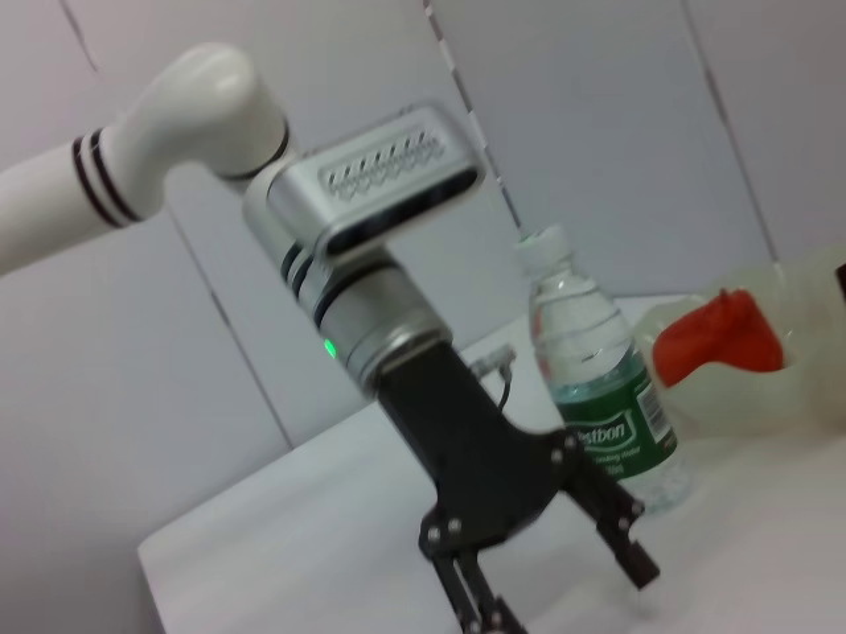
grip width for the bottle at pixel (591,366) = 6 centimeters
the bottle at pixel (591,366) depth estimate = 46 centimeters
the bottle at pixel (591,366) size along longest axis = 18 centimeters
